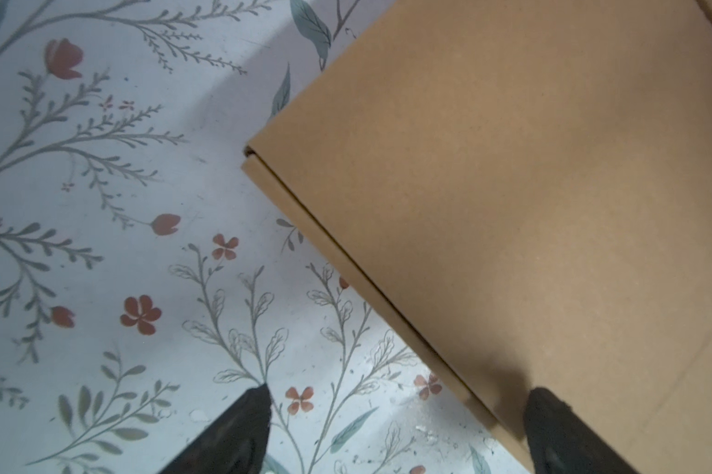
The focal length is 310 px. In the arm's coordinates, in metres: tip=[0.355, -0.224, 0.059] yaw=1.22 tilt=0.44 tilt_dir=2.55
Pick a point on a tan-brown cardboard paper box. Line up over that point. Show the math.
Tan-brown cardboard paper box: at (554, 103)
Where the gripper would land: (390, 336)
Offset right in the picture ≈ 0.052 m
Offset up in the picture ≈ 0.089 m
Picture right, in the arm's axes = (cos(yaw), sin(yaw)) = (cos(1.22), sin(1.22)) = (0.344, 0.939)
Picture up, in the arm's axes = (-sin(yaw), cos(yaw)) = (-0.939, 0.344)
Move = offset right · picture right + offset up · picture up = 0.052 · (0.344, 0.939) + 0.089 · (-0.939, 0.344) = (-0.066, 0.079) m
Target = tip + move = (0.355, -0.224) + (-0.066, 0.079) = (0.289, -0.145) m
Distance to move = √((-0.066)² + 0.079²) = 0.103 m
Lined up before moving (within 0.02 m)? 0.103 ≥ 0.02, so no
